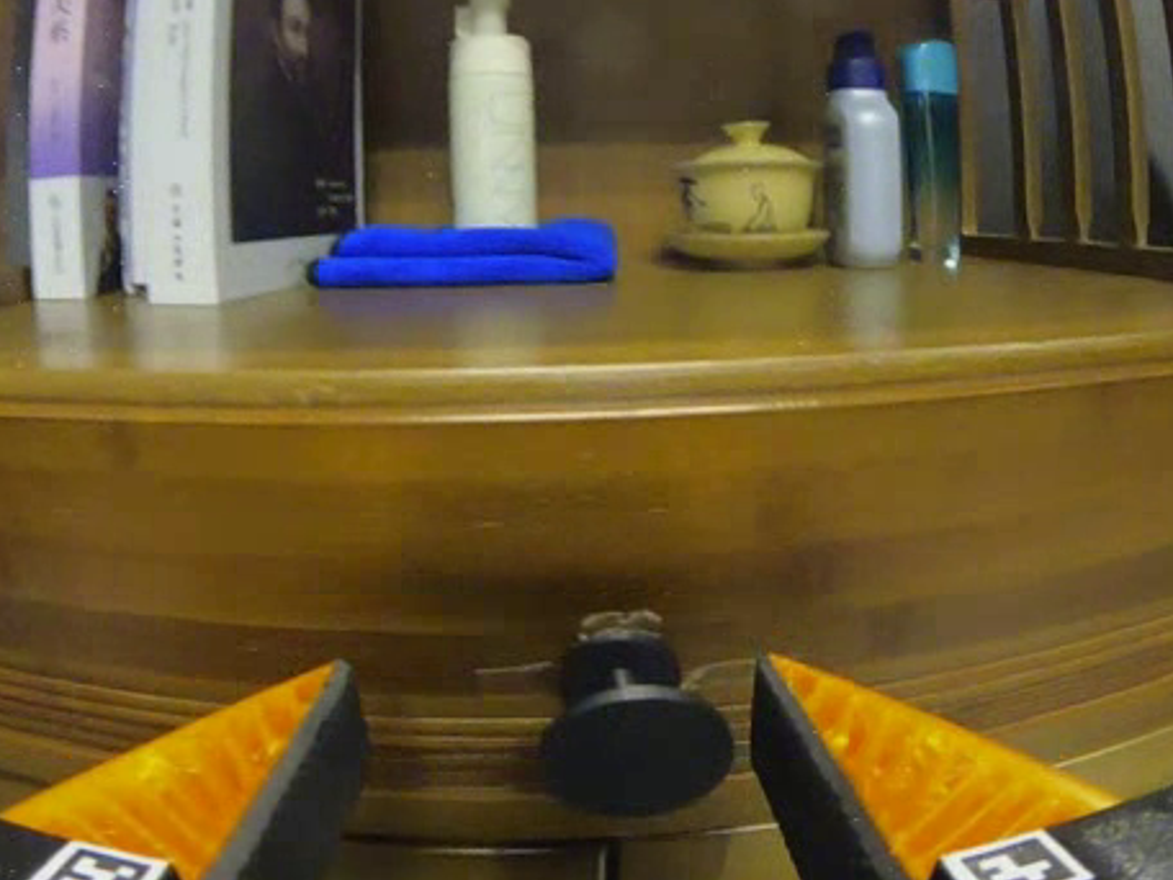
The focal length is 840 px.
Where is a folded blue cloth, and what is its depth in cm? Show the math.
Pixel: (466, 253)
Endpoints: (314, 260), (615, 250)
Size in the image = sqrt((615 - 314)**2 + (260 - 250)**2) = 301 px
True size ~ 13.6 cm
Depth = focal length * true size / size in the image = 840 * 13.6 / 301 = 38.0 cm
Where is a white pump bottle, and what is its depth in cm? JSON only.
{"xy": [492, 99], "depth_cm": 41.4}
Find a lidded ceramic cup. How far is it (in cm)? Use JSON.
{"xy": [749, 191], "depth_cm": 39.9}
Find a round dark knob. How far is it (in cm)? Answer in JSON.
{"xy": [636, 742], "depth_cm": 14.4}
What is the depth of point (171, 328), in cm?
26.0
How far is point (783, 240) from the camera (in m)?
0.399
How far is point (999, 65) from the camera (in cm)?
45.0
